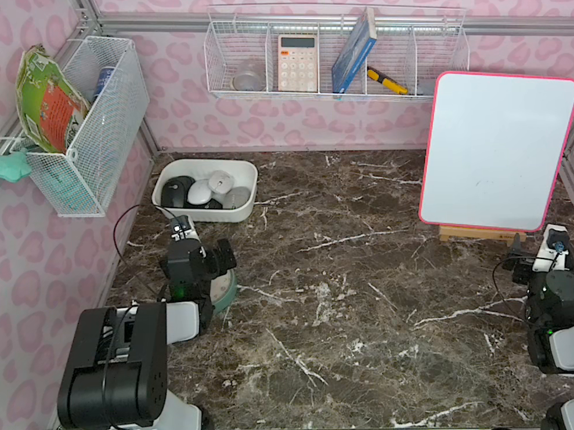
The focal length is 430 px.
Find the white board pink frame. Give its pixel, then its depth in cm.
(493, 150), 92.9 cm
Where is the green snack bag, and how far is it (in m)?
(49, 106), 0.751 m
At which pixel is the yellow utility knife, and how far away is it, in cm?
(389, 83), 99.5 cm
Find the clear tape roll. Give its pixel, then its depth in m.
(244, 81), 0.992 m
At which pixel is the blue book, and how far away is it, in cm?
(349, 65), 92.1 cm
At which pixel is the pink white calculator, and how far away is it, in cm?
(298, 67), 96.8 cm
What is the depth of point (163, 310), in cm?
50.8
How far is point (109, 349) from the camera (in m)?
0.513
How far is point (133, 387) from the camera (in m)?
0.451
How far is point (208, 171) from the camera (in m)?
1.152
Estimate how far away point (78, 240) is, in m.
0.949
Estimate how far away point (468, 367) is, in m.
0.853
